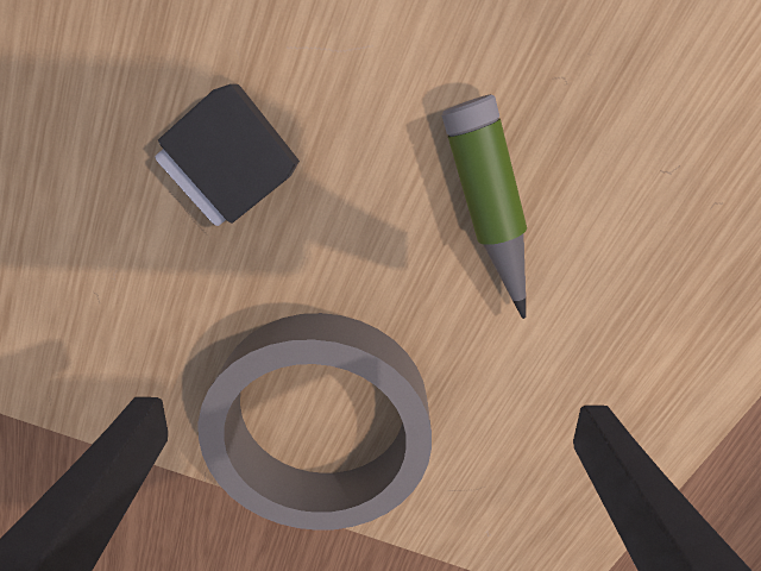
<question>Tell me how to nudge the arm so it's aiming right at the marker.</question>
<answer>right by 4.0 cm / up by 4.5 cm</answer>
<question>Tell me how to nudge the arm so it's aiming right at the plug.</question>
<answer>left by 5.2 cm / up by 5.5 cm</answer>
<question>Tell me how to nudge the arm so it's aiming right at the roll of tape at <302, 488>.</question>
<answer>left by 3.4 cm / down by 9.7 cm</answer>
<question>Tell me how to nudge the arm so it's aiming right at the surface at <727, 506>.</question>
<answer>right by 17.6 cm / down by 11.8 cm</answer>
